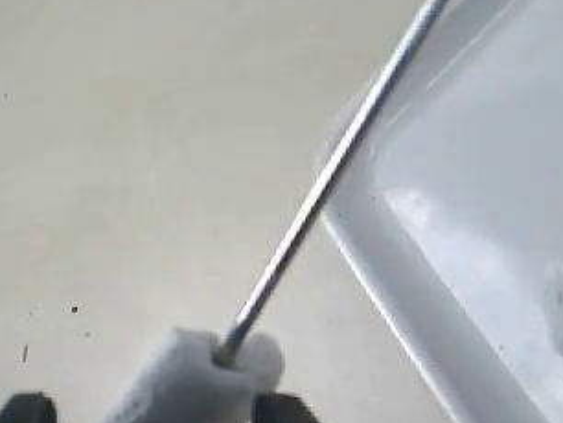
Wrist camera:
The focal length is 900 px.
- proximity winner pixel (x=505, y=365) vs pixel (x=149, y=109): Pixel (x=505, y=365).
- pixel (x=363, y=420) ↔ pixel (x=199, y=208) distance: 11.7 cm.
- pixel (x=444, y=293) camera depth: 28.5 cm.
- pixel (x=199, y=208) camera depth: 36.9 cm.
